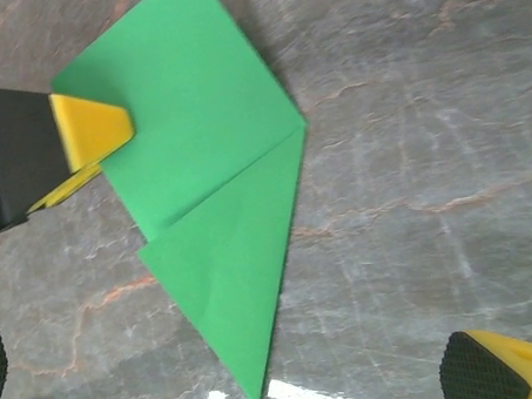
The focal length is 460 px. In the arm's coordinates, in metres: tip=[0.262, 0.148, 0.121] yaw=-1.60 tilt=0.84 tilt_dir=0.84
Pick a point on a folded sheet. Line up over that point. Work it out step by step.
Folded sheet: at (206, 133)
Spot straight below the gripper: (403, 277)
Offset right in the picture ~ -0.085 m
Offset up in the picture ~ 0.061 m
Picture right, in the arm's axes = (cos(yaw), sin(yaw)) = (cos(-1.60), sin(-1.60)) = (-0.029, -1.000)
Picture up, in the arm's axes = (-sin(yaw), cos(yaw)) = (1.000, -0.029)
Move = offset right * picture right + offset up * picture up = -0.085 * (-0.029, -1.000) + 0.061 * (1.000, -0.029) = (0.063, 0.083) m
Goal = tip + move = (0.262, 0.148) + (0.063, 0.083) = (0.325, 0.231) m
Length of the move = sqrt(0.063**2 + 0.083**2) = 0.104 m
Already lined up (within 0.02 m)? 0.104 >= 0.02, so no
